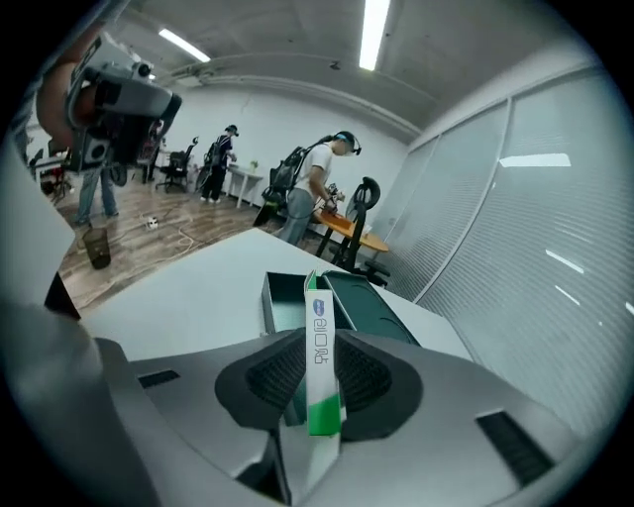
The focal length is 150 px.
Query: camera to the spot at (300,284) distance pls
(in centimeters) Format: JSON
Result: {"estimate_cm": 35.8}
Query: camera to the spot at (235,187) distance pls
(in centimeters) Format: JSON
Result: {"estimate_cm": 350.7}
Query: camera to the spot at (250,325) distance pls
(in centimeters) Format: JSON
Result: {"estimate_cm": 25.0}
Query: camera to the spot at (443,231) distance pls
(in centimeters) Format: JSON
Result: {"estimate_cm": 97.2}
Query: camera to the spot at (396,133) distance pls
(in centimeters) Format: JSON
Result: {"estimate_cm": 249.3}
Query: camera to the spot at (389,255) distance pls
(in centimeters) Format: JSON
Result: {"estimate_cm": 175.2}
